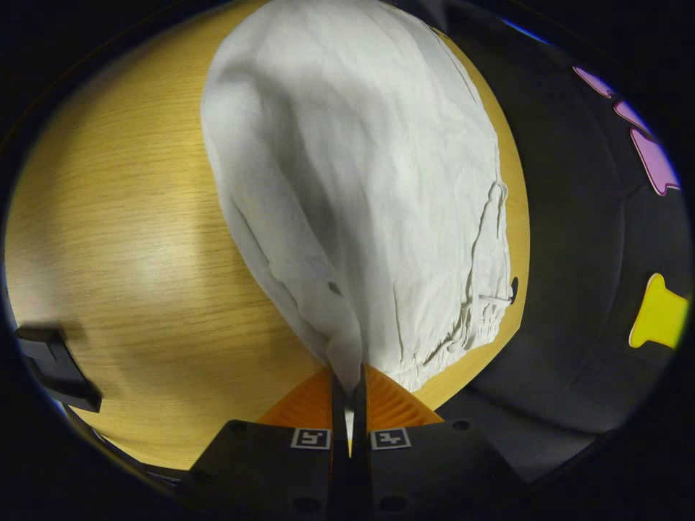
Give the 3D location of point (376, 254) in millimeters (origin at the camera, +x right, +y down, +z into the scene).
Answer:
(17, -4, 138)

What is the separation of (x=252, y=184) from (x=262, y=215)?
0.056 ft

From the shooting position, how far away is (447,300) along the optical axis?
0.622 feet

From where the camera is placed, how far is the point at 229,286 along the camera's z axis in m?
0.099

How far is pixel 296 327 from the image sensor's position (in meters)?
0.113

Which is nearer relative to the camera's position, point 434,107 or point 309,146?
point 309,146

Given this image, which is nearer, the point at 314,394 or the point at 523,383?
the point at 314,394

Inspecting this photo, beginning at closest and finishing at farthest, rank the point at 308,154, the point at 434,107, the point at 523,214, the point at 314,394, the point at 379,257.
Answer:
the point at 314,394 < the point at 308,154 < the point at 379,257 < the point at 434,107 < the point at 523,214

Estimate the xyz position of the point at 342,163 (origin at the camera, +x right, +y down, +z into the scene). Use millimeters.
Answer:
(-3, -63, 122)

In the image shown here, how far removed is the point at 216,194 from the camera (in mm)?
92

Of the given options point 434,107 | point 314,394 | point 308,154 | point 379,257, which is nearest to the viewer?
point 314,394

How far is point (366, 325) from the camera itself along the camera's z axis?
13.6cm

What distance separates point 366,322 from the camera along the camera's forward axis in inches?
5.35

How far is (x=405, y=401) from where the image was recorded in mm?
82

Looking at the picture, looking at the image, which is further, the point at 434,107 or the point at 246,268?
the point at 434,107

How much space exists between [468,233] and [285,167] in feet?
0.629

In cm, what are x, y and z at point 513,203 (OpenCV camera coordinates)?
(29.0, -11.5, 31.8)

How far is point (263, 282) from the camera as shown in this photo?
10.4cm

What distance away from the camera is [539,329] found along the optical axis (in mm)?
368

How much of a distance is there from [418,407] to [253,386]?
8.8 centimetres

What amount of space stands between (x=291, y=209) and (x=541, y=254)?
0.526 metres

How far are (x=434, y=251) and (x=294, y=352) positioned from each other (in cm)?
13.1

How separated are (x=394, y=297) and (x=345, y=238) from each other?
0.057m
